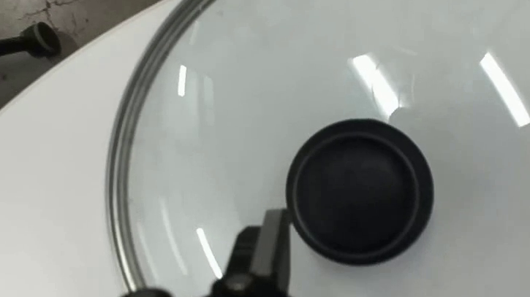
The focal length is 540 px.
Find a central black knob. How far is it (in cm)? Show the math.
Position in the image: (360, 179)
Edge pixels: (286, 192), (433, 192)
Size in the image = 433 - 286 = 147 px
Actual size ≈ 5.8 cm
Depth = focal length * actual size / size in the image = 540 * 5.8 / 147 = 21.3 cm
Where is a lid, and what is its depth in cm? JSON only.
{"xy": [386, 88], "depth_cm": 24.8}
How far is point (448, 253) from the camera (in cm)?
24.3
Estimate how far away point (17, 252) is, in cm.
28.3
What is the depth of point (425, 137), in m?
0.245
